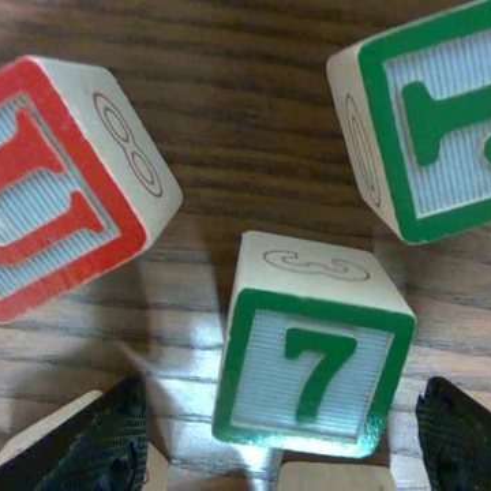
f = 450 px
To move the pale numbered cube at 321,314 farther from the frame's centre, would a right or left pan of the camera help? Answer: Left
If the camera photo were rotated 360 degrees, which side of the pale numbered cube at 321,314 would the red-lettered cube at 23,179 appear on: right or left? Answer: Left
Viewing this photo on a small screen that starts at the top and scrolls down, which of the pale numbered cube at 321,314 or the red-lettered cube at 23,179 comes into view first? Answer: The red-lettered cube
